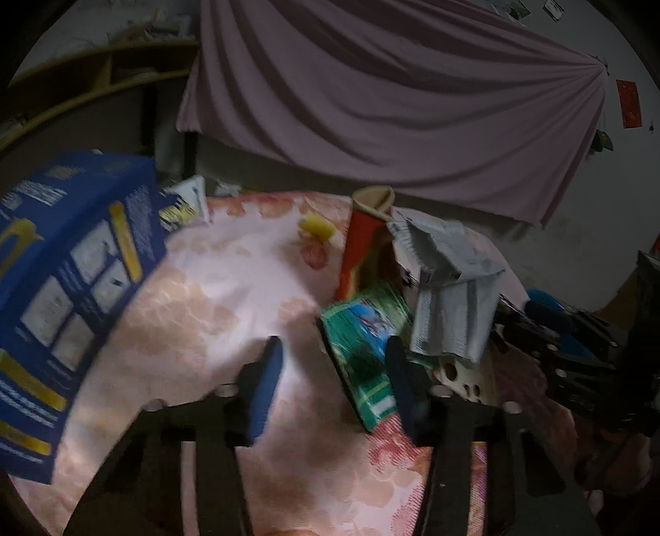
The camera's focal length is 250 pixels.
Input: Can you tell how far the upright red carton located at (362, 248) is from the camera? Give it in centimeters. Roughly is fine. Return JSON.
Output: {"value_cm": 14}
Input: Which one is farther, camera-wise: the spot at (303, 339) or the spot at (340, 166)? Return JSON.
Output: {"value": "spot at (340, 166)"}
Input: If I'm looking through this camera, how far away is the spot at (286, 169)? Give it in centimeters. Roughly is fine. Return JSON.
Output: {"value_cm": 106}
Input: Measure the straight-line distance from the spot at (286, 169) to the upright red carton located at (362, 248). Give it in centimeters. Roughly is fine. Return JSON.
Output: {"value_cm": 105}
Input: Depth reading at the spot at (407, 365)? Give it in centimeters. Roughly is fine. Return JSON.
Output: {"value_cm": 9}
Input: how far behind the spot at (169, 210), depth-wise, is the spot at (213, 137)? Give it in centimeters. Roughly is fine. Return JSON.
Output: {"value_cm": 71}
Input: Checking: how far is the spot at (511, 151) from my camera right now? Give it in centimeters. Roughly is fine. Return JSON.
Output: {"value_cm": 78}
